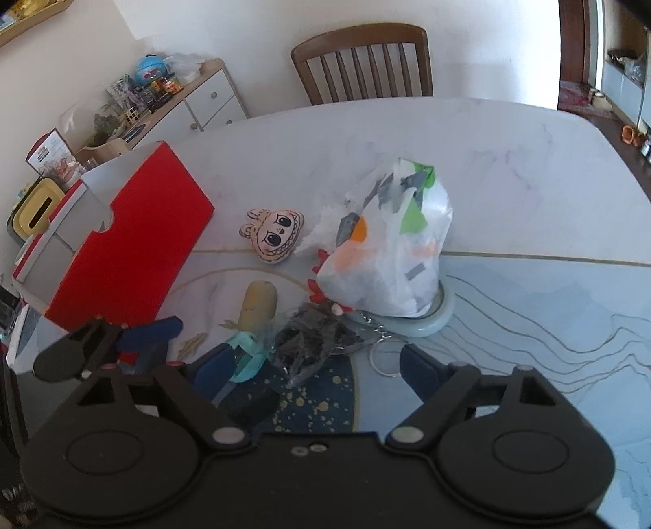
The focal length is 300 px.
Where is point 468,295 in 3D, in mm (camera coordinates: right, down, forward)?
(104, 12, 200)

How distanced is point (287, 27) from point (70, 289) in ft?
3.420

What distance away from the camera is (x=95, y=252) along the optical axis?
0.654 feet

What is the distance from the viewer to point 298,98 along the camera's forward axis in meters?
1.007

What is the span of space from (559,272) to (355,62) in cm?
94.2

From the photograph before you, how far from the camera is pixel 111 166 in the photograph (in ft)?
1.042

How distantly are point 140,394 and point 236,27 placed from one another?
3.900ft

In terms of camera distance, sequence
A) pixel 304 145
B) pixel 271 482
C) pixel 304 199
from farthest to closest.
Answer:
pixel 304 145 → pixel 304 199 → pixel 271 482

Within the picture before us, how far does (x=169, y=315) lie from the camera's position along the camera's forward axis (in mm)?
265

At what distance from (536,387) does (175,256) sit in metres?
0.310

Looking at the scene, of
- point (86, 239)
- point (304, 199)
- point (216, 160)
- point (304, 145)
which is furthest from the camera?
point (216, 160)

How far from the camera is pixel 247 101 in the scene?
104.7 cm

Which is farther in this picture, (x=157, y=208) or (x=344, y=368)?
(x=157, y=208)

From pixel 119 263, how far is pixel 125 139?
695 mm

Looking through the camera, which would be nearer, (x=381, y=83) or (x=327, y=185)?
(x=327, y=185)

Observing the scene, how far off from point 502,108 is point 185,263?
0.441 meters

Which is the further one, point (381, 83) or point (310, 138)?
point (381, 83)

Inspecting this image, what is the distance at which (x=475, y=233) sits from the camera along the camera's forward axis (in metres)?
0.227

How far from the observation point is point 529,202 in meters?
0.226

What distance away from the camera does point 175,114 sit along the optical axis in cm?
74.6

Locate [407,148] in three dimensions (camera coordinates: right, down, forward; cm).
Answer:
(9.2, -14.2, 30.1)

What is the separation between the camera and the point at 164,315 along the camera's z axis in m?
0.266

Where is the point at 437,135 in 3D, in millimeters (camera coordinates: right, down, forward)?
(132, -166, 304)
